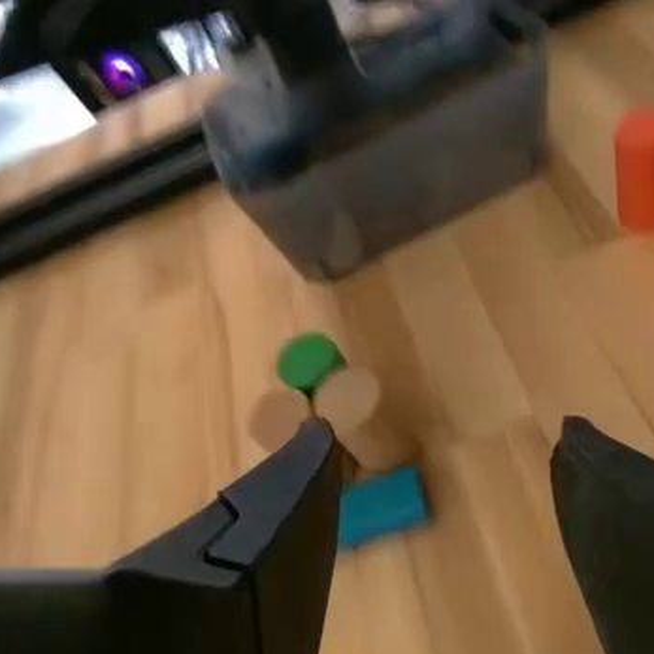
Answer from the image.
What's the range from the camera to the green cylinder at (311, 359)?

Looks like 29.8 centimetres.

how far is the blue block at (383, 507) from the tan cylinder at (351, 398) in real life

About 5.2 centimetres.

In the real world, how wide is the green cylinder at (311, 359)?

Probably around 3.0 centimetres.

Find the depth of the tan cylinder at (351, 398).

Approximately 27.7 centimetres.

